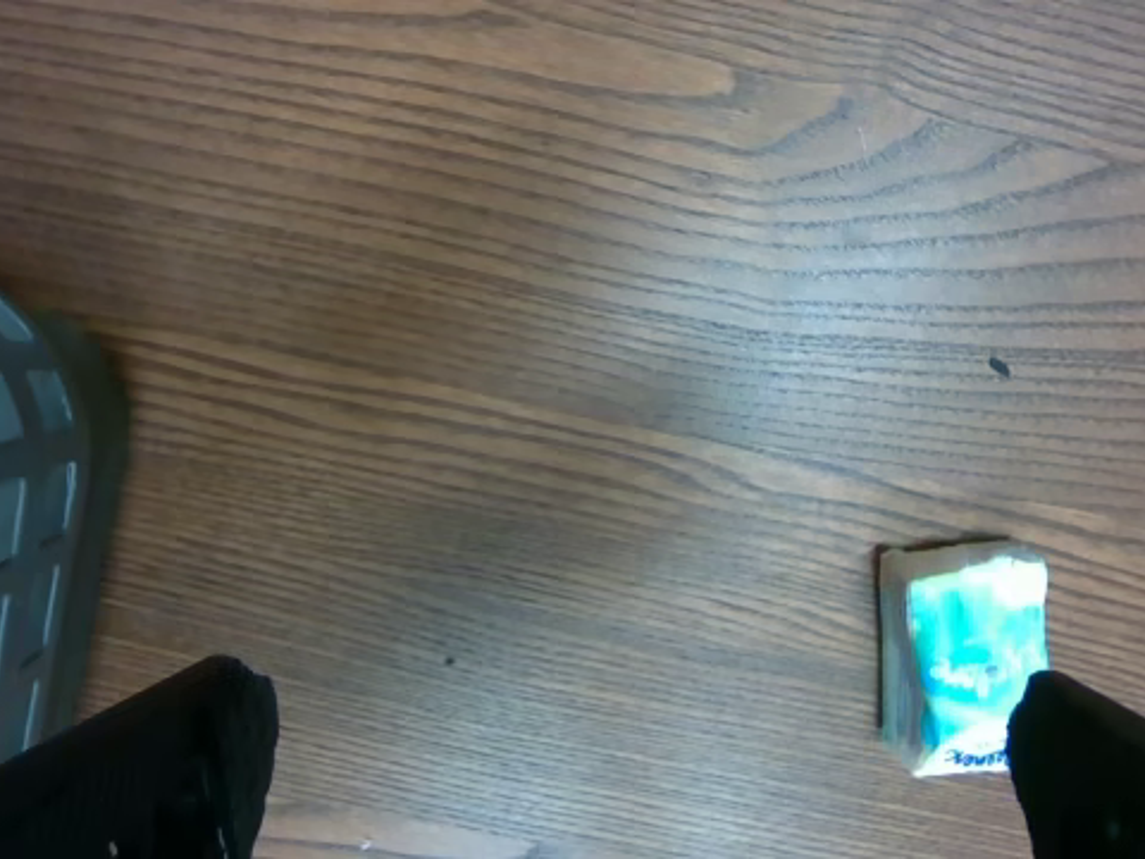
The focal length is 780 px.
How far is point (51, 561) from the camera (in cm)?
21.6
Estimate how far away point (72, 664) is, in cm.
25.8
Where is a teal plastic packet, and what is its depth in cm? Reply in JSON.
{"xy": [960, 592], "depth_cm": 24.9}
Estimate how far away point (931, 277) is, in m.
0.26
